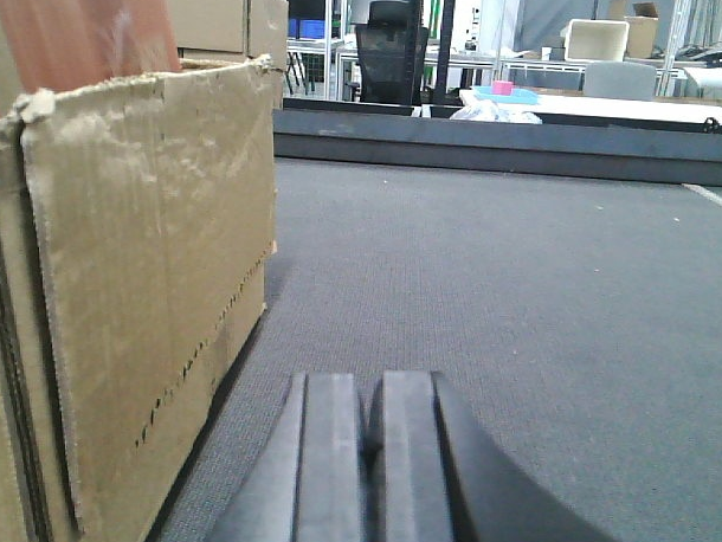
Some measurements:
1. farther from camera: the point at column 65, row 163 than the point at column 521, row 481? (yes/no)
yes
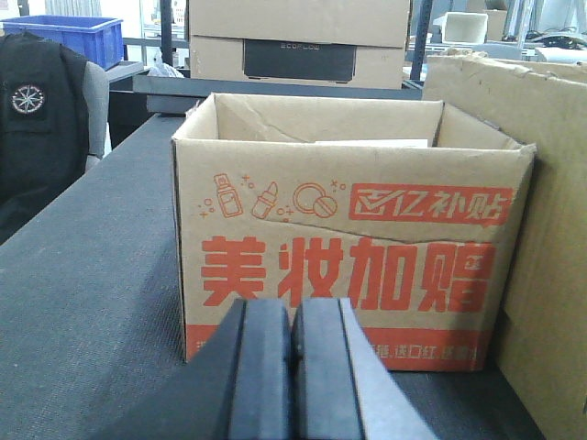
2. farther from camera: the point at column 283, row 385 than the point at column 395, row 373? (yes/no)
no
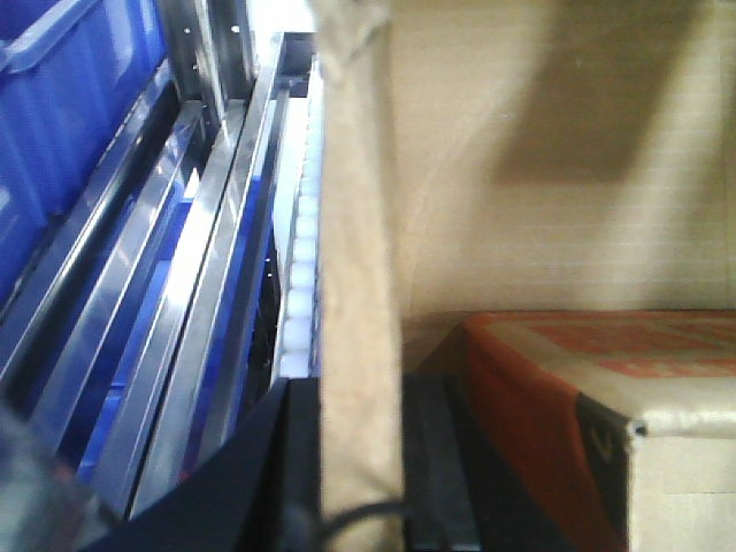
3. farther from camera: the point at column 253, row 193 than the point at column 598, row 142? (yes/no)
yes
